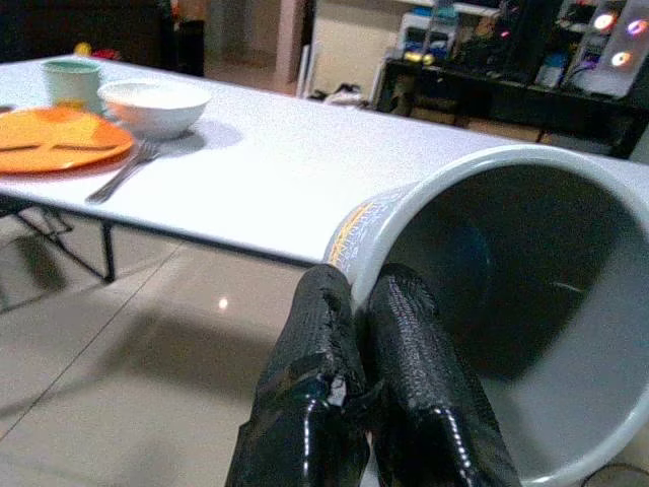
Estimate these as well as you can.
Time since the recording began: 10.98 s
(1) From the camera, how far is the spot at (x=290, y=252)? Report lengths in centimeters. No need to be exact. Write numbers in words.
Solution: Thirty-nine centimetres.
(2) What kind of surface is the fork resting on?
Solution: A white tabletop
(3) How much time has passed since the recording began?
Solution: 10.98 s
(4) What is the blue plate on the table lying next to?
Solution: The plate is orange, not blue
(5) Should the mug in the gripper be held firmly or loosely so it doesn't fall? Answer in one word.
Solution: Firmly
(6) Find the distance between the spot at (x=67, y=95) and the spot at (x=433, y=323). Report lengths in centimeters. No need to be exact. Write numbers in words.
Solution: Sixty-eight centimetres.
